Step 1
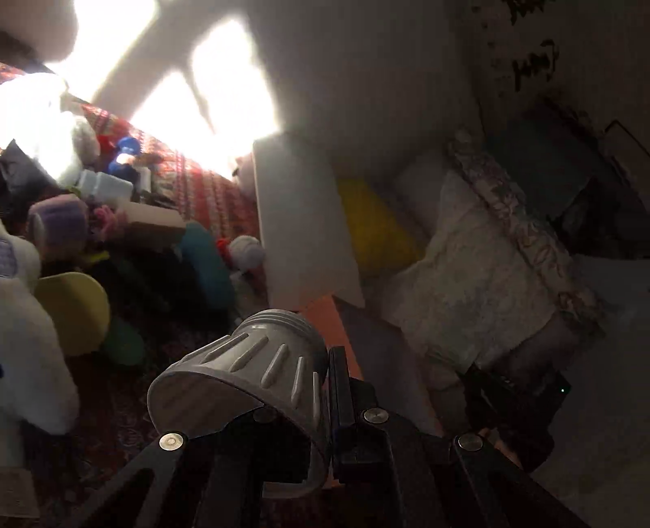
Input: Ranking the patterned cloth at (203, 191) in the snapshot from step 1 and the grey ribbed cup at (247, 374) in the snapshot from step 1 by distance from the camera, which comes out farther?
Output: patterned cloth
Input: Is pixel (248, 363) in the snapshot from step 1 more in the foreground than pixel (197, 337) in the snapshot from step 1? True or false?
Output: true
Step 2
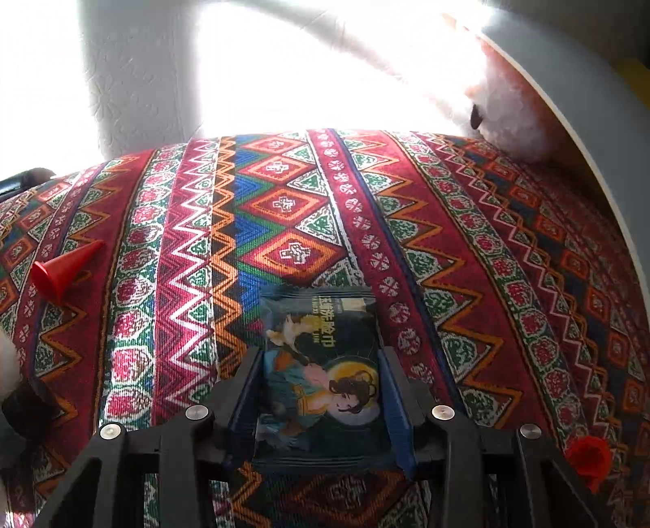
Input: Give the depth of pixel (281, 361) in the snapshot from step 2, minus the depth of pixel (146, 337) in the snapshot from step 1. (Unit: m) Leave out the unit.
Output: -0.19
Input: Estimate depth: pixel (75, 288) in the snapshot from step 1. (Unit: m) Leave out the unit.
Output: 0.19
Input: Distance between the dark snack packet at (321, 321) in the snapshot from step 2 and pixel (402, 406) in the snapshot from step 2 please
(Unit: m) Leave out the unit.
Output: 0.05
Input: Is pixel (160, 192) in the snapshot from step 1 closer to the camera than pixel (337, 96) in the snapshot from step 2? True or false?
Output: false
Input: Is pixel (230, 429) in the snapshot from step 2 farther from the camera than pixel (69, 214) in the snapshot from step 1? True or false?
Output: false
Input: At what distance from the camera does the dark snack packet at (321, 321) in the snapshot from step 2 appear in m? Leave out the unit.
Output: 0.11
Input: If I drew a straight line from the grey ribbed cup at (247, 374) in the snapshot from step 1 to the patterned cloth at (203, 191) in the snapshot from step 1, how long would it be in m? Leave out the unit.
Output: 0.59
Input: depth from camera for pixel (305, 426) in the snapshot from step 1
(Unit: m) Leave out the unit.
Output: 0.07
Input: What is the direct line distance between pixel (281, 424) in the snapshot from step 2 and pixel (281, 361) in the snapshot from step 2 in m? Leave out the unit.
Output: 0.02
